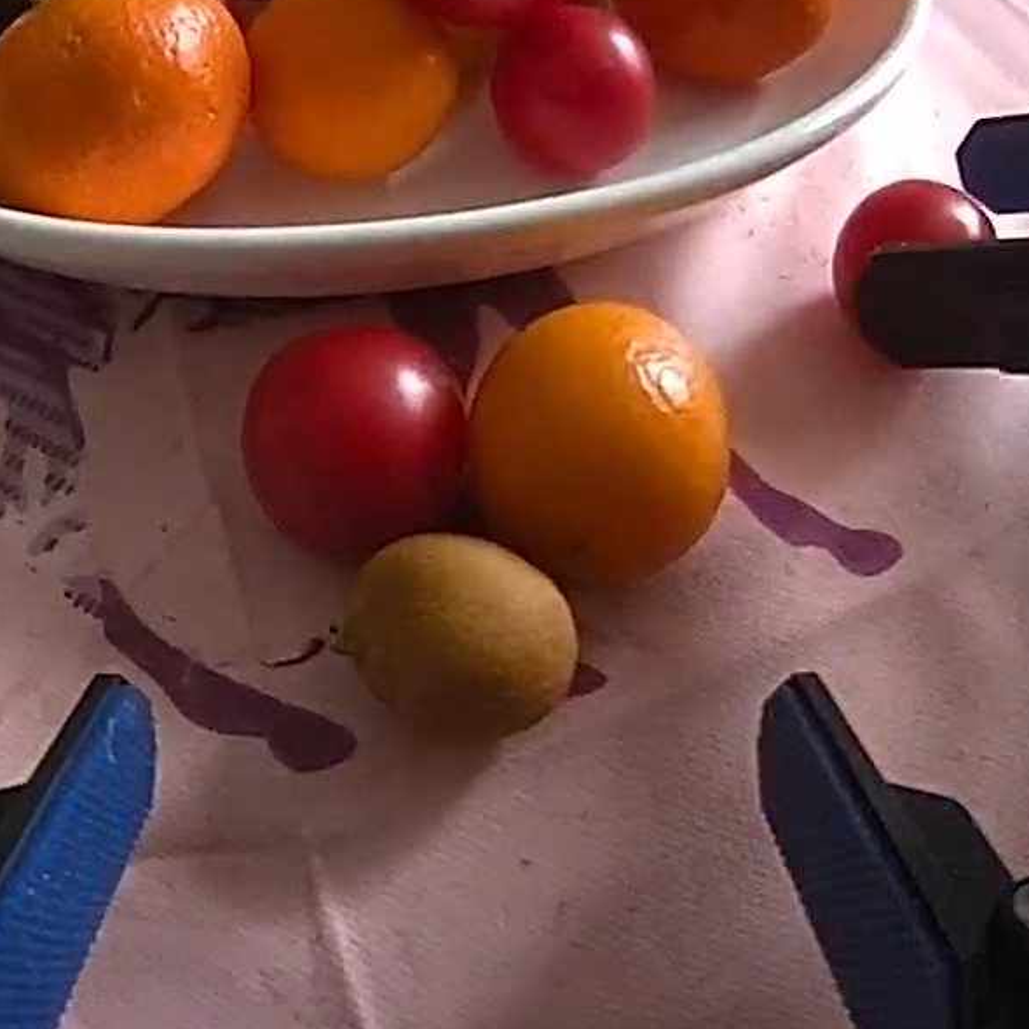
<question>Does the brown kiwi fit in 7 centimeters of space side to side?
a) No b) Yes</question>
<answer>b)</answer>
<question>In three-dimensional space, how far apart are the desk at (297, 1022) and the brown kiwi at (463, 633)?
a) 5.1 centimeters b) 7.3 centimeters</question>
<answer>a)</answer>
